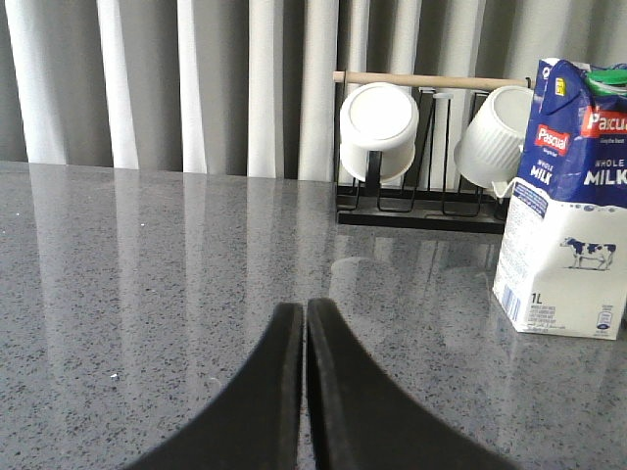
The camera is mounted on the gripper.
(1) Is the spot at (558,128) farther from the camera than the spot at (109,90)? (Y/N)
Solution: N.
(2) What's the distance from my viewpoint to the spot at (65,231)? No need to be exact.
Solution: 53 centimeters.
(3) What's the camera's distance to the spot at (516,44)? No need to be exact.
Solution: 69 centimeters.
(4) What's the z-distance of the spot at (583,205) from the camera? No need to be exact.
Solution: 32 centimeters.
